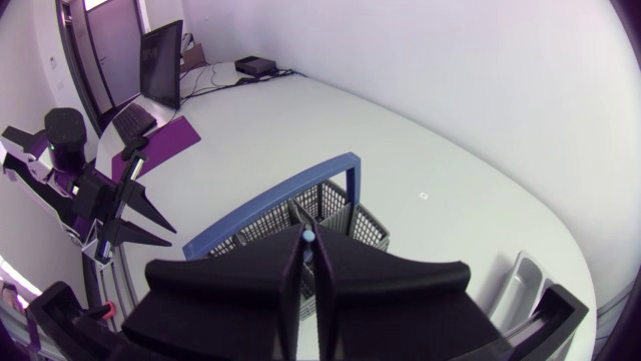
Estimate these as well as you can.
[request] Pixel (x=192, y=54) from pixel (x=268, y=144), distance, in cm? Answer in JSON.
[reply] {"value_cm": 186.5}
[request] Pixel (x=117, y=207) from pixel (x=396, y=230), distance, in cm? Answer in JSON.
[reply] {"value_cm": 45.8}
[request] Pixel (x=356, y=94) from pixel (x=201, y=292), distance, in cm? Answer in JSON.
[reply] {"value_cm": 86.8}
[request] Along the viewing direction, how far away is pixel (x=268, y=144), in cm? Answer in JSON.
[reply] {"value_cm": 61.6}
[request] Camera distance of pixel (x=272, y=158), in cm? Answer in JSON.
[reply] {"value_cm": 57.2}
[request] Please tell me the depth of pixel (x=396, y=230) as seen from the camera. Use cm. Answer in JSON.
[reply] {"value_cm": 40.7}
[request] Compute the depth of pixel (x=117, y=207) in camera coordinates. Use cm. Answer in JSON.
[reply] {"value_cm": 20.5}
